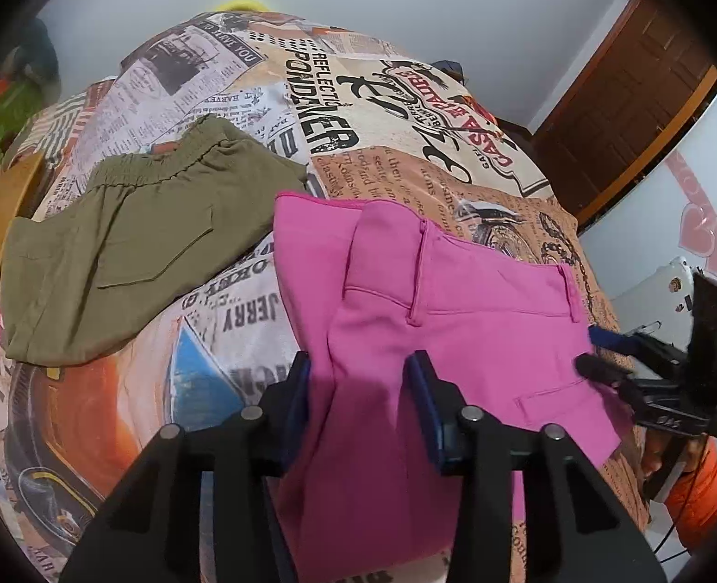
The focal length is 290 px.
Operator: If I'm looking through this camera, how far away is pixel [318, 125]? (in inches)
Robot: 8.8 in
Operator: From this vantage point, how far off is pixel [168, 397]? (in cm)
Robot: 11.0 cm
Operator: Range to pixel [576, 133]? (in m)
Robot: 1.328 m
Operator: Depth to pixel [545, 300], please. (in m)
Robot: 0.181 m
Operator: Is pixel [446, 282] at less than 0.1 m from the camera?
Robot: no
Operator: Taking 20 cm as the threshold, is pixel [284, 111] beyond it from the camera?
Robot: yes
